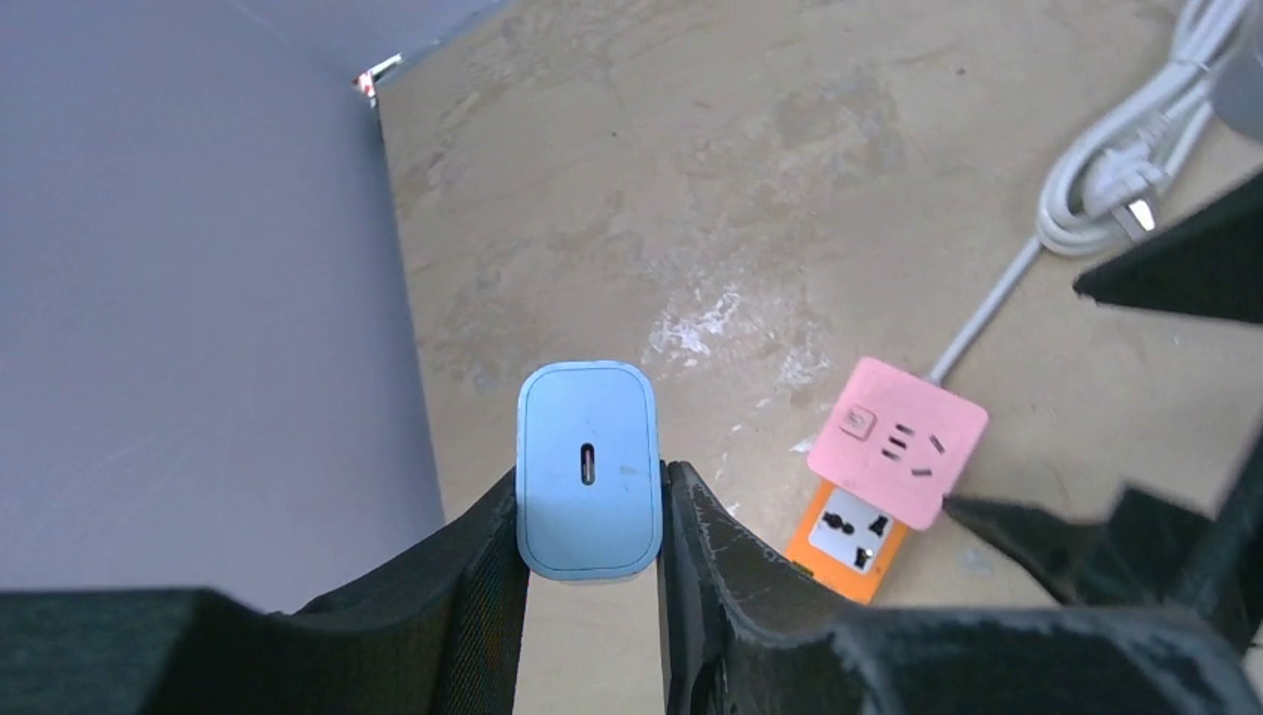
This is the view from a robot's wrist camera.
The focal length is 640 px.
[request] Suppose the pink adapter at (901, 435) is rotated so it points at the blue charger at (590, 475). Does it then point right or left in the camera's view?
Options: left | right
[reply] left
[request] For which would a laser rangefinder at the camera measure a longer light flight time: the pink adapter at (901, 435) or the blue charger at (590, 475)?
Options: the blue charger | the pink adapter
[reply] the pink adapter
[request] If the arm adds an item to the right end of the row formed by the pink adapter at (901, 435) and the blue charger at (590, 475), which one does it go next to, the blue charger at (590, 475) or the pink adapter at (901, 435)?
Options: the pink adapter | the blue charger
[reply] the pink adapter
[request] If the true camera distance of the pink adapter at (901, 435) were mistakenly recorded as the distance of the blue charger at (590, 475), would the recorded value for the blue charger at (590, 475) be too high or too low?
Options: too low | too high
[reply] too high
